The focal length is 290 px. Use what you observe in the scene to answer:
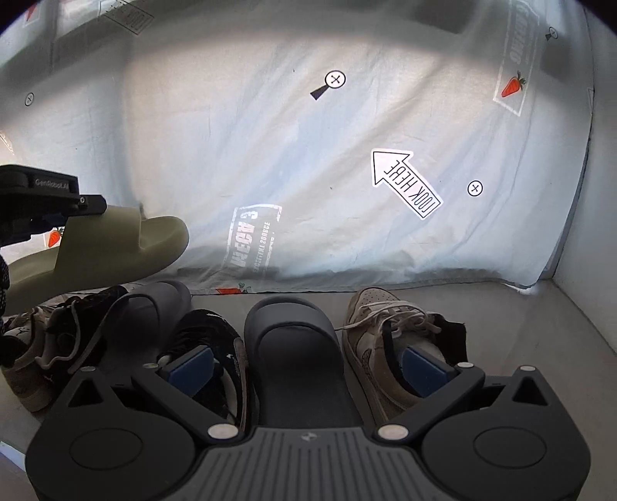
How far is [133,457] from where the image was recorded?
1.65 inches

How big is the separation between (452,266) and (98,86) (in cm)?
69.5

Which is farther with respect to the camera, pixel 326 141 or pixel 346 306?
pixel 346 306

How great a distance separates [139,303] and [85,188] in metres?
0.261

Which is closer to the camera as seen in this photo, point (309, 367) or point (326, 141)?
point (309, 367)

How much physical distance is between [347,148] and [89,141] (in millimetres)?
419

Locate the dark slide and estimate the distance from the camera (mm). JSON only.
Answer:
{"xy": [295, 347], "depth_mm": 292}

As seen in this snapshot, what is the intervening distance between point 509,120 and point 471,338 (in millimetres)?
356

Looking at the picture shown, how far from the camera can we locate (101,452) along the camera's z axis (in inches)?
1.59

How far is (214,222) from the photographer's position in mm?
450

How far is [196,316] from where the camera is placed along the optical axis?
1.141ft

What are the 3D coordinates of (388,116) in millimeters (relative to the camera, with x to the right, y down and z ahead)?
(112, -231, 345)

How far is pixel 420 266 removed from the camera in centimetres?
48.2

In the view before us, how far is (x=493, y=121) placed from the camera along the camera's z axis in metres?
0.324

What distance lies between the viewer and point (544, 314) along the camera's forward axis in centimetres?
41.4

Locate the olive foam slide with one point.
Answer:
[127,247]

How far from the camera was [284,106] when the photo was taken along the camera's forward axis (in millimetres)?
337

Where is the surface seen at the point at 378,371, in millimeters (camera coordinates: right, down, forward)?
(63, 81, 243)

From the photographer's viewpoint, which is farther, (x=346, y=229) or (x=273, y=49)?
(x=346, y=229)
